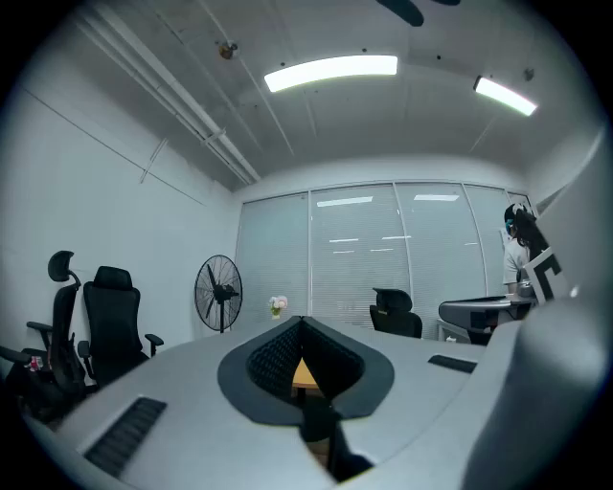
Estimate the distance from the camera to the spot at (287, 164). A rough figure will do.
Answer:
2.2 m
Is the spot at (171, 223) farther from the camera than the spot at (280, 181), or is it the other way around?
Answer:
the spot at (280, 181)
Say the depth of the spot at (283, 140). A rough figure will do.
Answer:
2.3 m
depth from camera for the spot at (278, 174)
A rough figure will do.
Answer:
2.2 m
Of the spot at (370, 259) and the spot at (247, 245), which one is farther from the camera?
Answer:
the spot at (247, 245)
